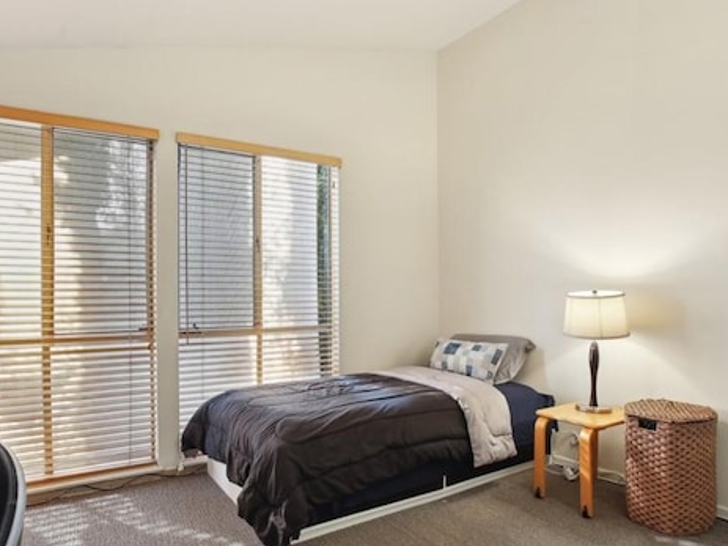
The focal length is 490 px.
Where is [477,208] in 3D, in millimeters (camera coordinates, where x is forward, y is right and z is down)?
(4218, 912, -524)

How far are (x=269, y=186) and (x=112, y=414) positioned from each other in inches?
76.8

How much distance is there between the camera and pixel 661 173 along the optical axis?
3104mm

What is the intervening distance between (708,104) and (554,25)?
1243mm

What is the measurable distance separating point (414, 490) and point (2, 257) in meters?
2.73

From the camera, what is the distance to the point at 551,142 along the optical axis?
12.1 feet

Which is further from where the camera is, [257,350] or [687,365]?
[257,350]

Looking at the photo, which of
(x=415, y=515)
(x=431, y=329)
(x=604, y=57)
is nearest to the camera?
(x=415, y=515)

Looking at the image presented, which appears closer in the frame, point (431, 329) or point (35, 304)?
point (35, 304)

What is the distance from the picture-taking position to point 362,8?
345 cm

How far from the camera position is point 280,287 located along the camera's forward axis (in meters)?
3.74

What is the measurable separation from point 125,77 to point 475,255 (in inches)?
115

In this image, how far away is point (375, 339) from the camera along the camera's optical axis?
13.7ft

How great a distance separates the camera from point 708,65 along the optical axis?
9.63 feet

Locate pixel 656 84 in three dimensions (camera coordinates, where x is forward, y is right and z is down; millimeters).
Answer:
(3145, 1690, -1096)

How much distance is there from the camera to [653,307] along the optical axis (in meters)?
3.10

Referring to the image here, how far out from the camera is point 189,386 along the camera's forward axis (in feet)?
10.7

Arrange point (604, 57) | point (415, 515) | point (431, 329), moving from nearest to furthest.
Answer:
point (415, 515) → point (604, 57) → point (431, 329)

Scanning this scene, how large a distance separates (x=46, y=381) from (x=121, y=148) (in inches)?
60.5

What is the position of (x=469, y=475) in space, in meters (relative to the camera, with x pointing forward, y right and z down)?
(3.07, 0.64, 1.26)

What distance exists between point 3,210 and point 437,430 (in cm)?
280

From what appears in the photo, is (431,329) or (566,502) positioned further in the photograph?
(431,329)

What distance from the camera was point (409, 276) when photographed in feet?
14.4
